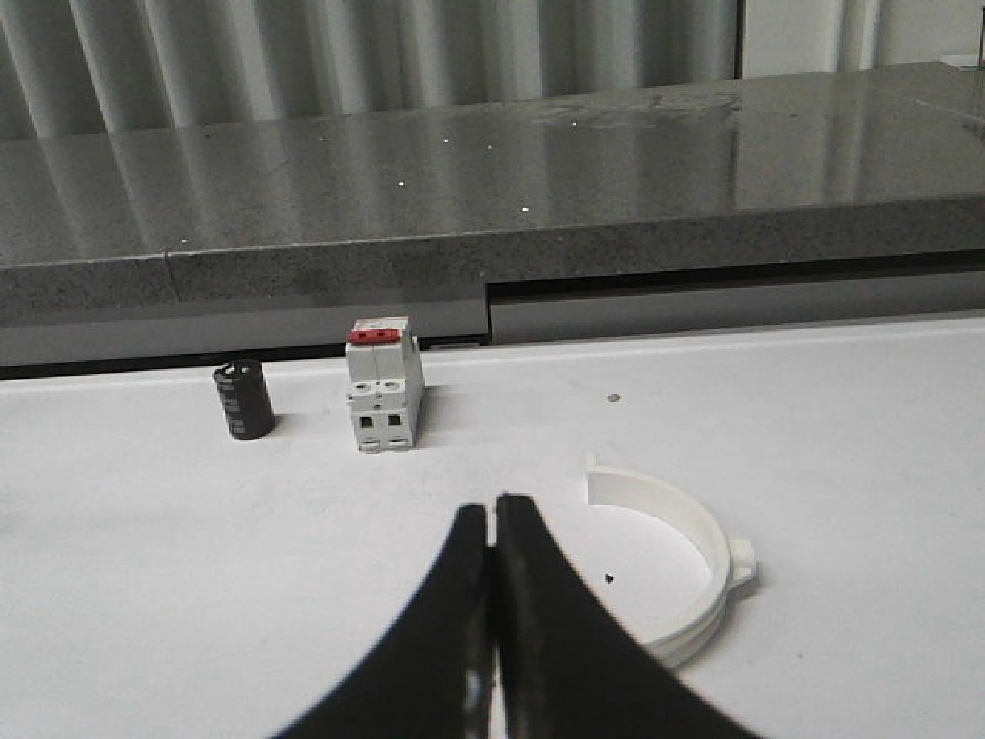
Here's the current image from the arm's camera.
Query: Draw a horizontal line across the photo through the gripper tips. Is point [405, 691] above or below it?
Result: Below.
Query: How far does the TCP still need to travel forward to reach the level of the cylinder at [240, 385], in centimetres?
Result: 34.9 cm.
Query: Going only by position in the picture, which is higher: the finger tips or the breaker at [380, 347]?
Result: The breaker at [380, 347].
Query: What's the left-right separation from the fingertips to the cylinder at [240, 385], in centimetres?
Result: Left by 16.4 cm.
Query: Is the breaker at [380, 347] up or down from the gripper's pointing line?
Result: Down.
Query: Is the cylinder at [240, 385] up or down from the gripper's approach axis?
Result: Down.
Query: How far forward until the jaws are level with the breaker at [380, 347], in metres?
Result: 0.335 m.
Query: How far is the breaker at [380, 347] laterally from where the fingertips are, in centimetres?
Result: Left by 7.1 cm.
